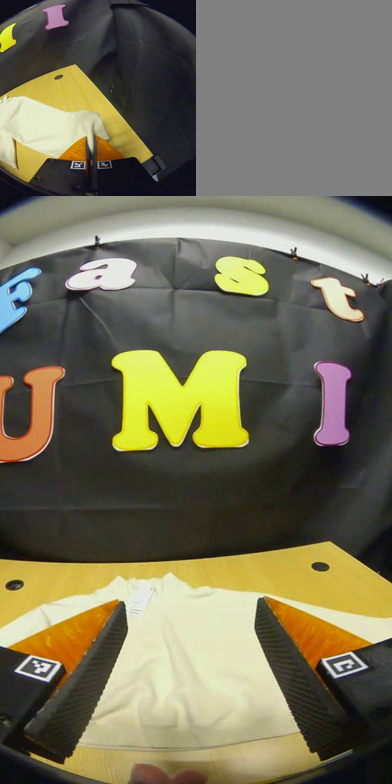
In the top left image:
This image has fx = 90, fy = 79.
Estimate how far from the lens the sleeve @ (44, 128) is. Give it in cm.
21.5
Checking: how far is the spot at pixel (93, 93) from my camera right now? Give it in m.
0.323
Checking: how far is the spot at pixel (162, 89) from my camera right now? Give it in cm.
37.5
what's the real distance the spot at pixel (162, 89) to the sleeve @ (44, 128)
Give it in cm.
56.0
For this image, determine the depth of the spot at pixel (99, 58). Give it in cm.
61.7
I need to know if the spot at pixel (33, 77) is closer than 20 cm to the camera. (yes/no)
No.
